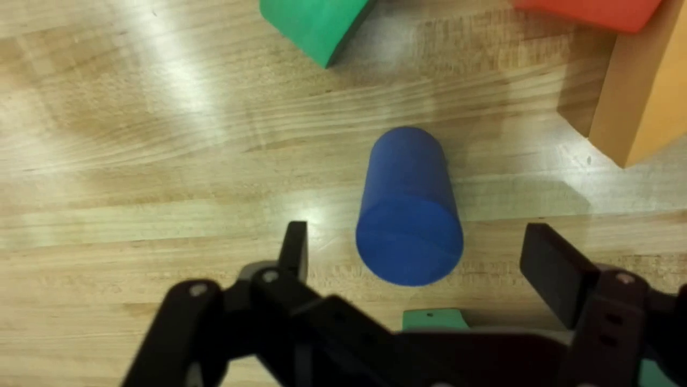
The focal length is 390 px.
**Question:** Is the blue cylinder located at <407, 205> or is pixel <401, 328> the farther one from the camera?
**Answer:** pixel <401, 328>

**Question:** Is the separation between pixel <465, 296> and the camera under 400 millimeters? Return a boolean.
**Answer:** true

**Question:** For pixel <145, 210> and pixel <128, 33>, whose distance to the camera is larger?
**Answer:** pixel <145, 210>

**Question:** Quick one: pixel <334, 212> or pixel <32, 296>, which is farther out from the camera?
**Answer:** pixel <32, 296>

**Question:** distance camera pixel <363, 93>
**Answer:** approx. 196 millimeters

